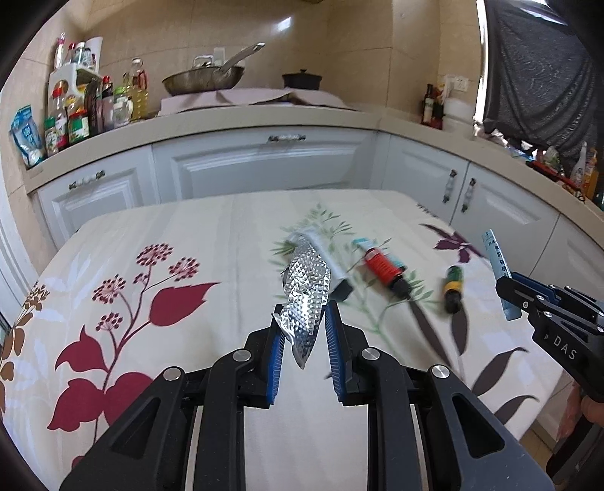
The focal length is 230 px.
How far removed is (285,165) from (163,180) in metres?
0.37

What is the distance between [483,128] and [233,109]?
3.707 feet

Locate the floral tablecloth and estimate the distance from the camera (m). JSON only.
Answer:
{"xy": [226, 234], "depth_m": 0.319}

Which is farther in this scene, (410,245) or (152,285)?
(410,245)

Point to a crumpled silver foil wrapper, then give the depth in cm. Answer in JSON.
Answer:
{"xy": [308, 291], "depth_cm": 12.1}

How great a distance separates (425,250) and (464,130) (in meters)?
0.96

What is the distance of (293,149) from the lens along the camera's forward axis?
2.222ft

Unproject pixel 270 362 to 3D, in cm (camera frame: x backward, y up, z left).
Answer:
(-7.7, -3.9, 1.3)

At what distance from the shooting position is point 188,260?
10.48 inches

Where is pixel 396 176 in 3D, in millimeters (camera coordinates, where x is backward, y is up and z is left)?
(-814, 300, -352)

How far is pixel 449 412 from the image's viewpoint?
44mm

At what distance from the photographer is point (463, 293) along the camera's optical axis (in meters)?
0.24

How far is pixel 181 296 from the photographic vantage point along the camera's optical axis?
21.7 cm

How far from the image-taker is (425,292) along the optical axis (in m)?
0.24

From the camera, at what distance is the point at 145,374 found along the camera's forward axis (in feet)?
0.46

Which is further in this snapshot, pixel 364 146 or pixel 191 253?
pixel 364 146

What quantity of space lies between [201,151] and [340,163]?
19.38 inches

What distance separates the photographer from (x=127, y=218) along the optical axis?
0.35m

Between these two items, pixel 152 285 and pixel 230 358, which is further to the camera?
pixel 152 285
